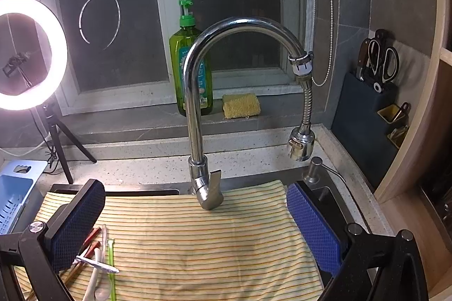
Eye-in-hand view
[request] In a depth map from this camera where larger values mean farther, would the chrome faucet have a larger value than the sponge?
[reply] no
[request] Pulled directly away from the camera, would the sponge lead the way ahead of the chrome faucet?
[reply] yes
